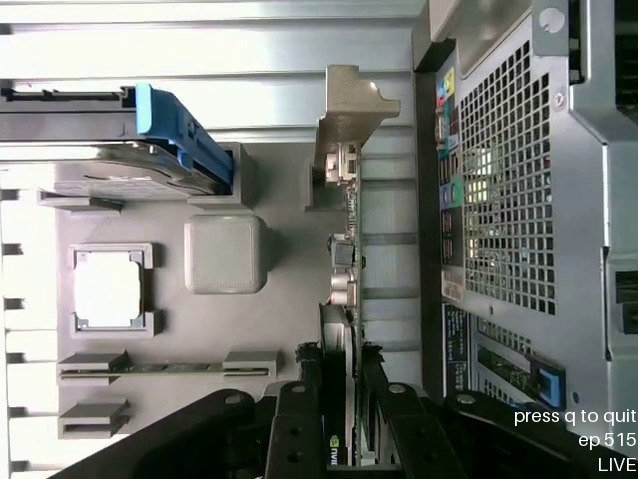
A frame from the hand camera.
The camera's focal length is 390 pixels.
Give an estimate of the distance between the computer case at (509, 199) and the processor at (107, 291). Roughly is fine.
They're about 25 cm apart.

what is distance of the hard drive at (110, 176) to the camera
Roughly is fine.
17 cm or so.

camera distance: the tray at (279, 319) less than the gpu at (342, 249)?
no

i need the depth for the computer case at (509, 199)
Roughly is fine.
Roughly 18 cm.

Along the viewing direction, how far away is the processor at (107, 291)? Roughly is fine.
26 cm from the camera.

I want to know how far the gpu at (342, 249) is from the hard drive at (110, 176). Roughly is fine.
Looks like 11 cm.

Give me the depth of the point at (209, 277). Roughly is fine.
Around 14 cm.

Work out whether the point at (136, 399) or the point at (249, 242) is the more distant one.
The point at (136, 399), it's more distant.

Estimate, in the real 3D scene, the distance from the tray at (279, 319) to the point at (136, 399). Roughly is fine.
Around 12 cm.

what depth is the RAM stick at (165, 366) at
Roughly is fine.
I'd estimate 27 cm.

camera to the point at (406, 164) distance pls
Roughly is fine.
Close to 29 cm.

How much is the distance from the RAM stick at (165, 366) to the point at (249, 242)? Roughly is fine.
That's roughly 18 cm.

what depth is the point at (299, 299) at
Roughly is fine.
28 cm from the camera.

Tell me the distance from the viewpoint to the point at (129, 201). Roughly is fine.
28 cm from the camera.

